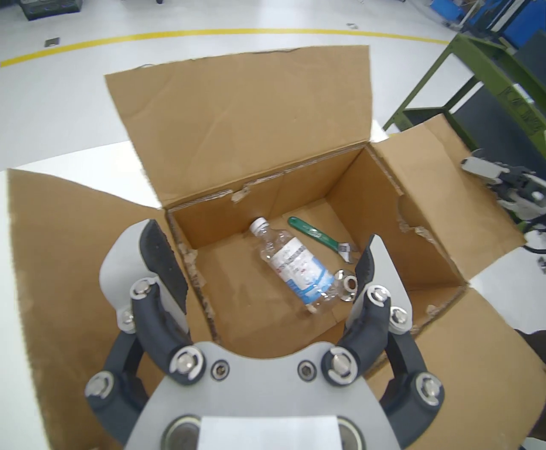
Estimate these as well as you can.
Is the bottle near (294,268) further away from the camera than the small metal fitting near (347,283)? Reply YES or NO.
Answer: NO.
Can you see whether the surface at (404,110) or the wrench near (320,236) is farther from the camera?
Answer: The surface at (404,110) sits farther back.
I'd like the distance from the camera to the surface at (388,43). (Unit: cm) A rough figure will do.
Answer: Close to 214 cm.
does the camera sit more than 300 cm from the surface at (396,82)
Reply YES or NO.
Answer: NO.
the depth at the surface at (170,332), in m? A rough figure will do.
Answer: It's 0.07 m away.
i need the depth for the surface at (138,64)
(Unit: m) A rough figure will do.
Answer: Maybe 1.35 m.
